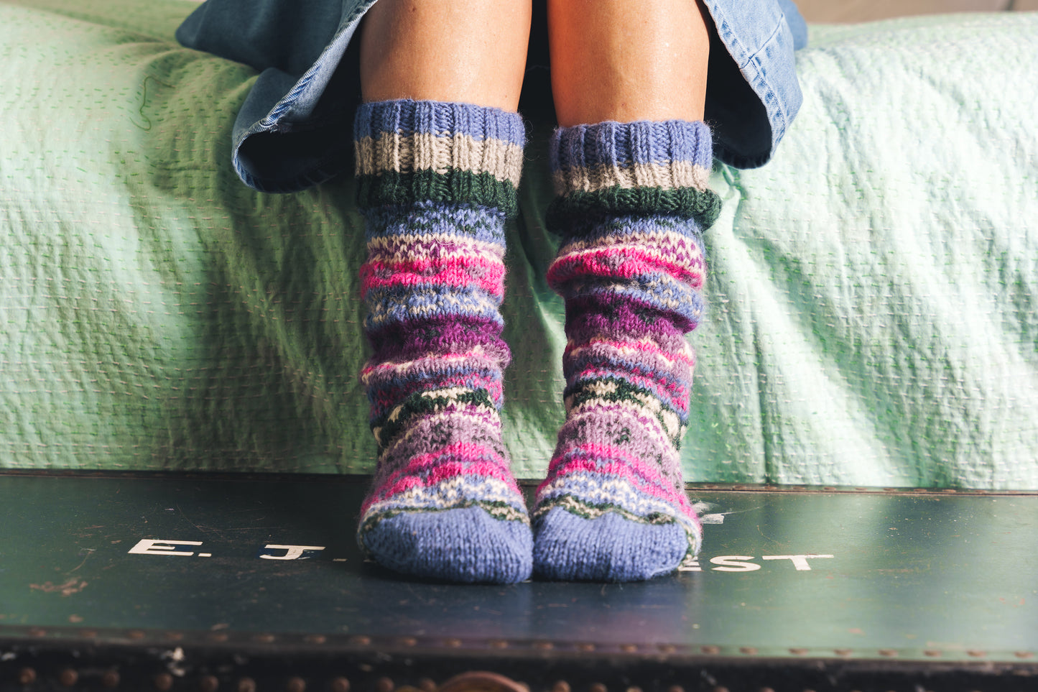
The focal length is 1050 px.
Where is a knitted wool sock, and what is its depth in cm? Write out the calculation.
Position in the image: (439, 338)
Edges: (427, 100), (447, 579)
Apparent size = sqrt((447 - 427)^2 + (579 - 100)^2) = 479 px
Real size: about 28.0 cm
Depth = focal length * real size / apparent size = 1050 * 28.0 / 479 = 61.4 cm
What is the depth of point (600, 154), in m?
0.633
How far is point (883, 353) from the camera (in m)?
0.766
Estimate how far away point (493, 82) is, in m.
0.639
